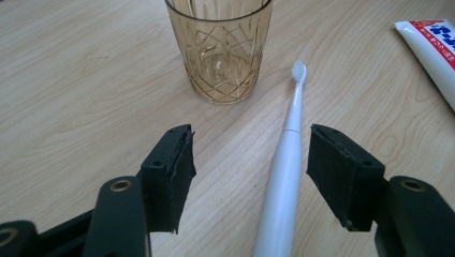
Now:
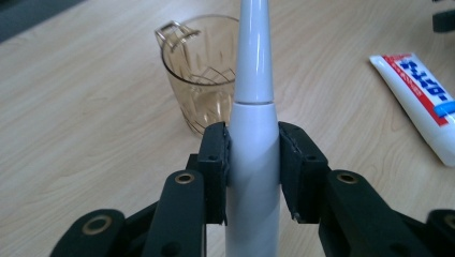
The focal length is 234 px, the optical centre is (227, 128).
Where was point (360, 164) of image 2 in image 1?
[378, 134]
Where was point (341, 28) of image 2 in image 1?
out of view
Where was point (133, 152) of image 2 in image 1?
[133, 111]
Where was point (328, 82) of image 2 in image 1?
[347, 49]
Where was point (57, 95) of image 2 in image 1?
[57, 52]
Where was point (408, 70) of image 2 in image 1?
[439, 35]
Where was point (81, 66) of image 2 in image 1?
[83, 25]
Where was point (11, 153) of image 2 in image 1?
[7, 107]
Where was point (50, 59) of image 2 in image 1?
[52, 17]
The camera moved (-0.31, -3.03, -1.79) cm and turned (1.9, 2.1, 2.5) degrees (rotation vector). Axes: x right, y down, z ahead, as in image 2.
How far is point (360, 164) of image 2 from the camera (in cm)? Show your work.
Same point in image 1: (378, 134)
Lens distortion: small
With the camera's turn undone = (378, 134) rotated by (-1.9, -2.1, -2.5) degrees = (367, 135)
Shift in y = 135 - 164 = -29 px
Pixels from centre = 135 - 128 = 7 px
Depth = (focal length * move down - pixels from centre * move ahead) / shift = (234 * (-3.03) - 7 * (-1.79)) / (-29) = (-709.02 - (-12.53)) / (-29) = -696.49 / (-29) = 24.0 cm
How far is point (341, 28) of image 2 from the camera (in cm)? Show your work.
Same point in image 1: out of view, so can't triangulate
Estimated depth ~ 34.0 cm
